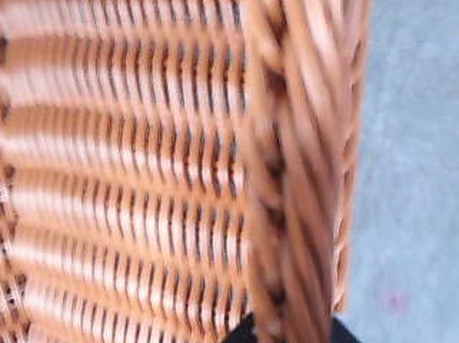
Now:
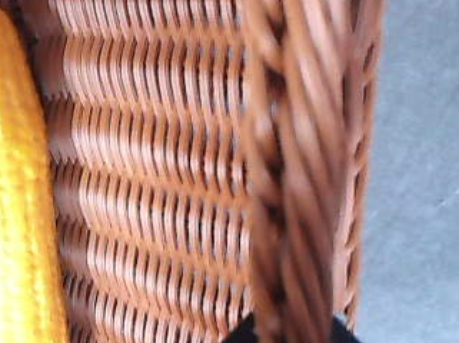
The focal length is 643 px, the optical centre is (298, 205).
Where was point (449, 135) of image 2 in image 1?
hidden
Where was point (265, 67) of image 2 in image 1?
moved
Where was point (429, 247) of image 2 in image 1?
out of view
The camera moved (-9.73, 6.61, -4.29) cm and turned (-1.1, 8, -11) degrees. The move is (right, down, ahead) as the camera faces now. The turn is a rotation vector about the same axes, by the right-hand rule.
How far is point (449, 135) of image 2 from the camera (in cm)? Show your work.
Match in image 1: hidden, so can't triangulate
Estimated depth ≈ 30.4 cm
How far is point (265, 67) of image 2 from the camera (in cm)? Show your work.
Match in image 1: it moved, so can't triangulate
Estimated depth ≈ 10.4 cm
